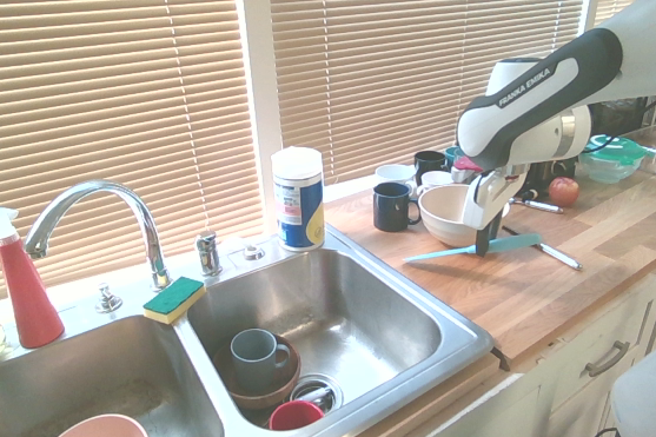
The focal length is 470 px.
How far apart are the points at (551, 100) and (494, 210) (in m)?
0.29
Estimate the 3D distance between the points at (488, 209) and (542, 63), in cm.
27.8
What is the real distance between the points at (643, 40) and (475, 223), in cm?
36.3
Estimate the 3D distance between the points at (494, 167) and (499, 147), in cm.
4.1
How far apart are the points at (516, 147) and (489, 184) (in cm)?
13.3
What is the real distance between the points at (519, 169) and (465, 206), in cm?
10.4
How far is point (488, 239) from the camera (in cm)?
82.3
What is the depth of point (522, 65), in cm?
67.6
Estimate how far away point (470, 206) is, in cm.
73.6
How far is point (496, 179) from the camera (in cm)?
74.2
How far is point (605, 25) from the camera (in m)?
0.47
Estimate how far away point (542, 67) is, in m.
0.52
